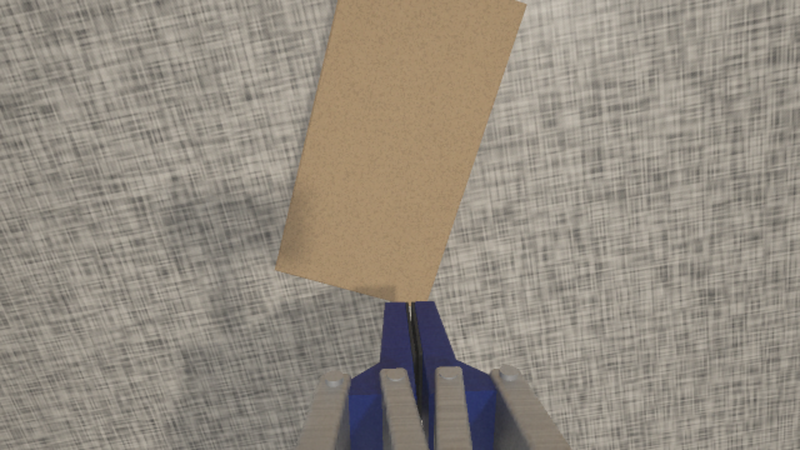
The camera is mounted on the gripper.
Operator: Along the gripper frame's vertical axis, how far is the point at (731, 210) from where the gripper points? Use a full sentence.
Robot: Aligning the fingers with the point at (731, 210), as seen in the wrist camera, takes a vertical move of 2.1cm up.
Operator: alignment move for the point at (583, 383)? Use a full sentence.
Robot: Before approaching the point at (583, 383), the arm must first move 10.0cm to the right and 7.6cm down.
Operator: How far ahead, along the approach direction, is the box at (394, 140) from the gripper fingers? Use a full sentence.
Robot: The approach-axis offset between the TCP and the box is 4.5cm.
Operator: Should the hand be moved left or right to match up with the point at (731, 210)? Use a full sentence.
Robot: Aligning the TCP with the point at (731, 210) requires a shift to the right.
Operator: How far do the fingertips need to slide left or right to match up with the box? Use a full sentence.
Robot: Seen from the wrist camera, the box is offset from the fingertips by 0.3cm to the left.
Operator: How much more forward travel do the fingers need to be level with the point at (436, 103)? Use a full sentence.
Robot: In the gripper's forward direction, the gap from the tips to the point at (436, 103) measures 4.5cm.
Operator: You're trying to reach the point at (436, 103). Move left or right? Use a full sentence.
Robot: To grasp the point at (436, 103), the jaws have to slide right.
Operator: Given the wrist camera frame, should the end effector be moved up or down to point directly at the box? Use a full sentence.
Robot: For the fingers to point right at the box, the wrist-cam view says move up.
